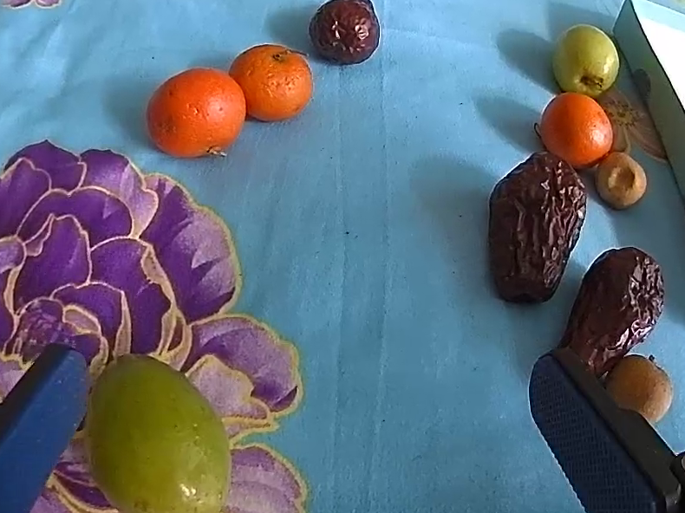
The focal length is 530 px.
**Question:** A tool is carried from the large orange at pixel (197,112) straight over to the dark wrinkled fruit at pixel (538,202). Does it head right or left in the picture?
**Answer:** Right.

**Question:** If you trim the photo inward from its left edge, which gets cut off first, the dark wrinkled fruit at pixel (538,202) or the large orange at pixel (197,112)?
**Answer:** The large orange.

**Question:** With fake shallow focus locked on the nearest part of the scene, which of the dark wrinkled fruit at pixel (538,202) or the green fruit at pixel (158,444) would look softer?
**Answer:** The dark wrinkled fruit.

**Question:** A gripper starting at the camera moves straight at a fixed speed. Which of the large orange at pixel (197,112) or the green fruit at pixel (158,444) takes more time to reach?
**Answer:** The large orange.

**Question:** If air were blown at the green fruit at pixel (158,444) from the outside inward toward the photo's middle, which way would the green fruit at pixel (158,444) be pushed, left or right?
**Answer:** Right.

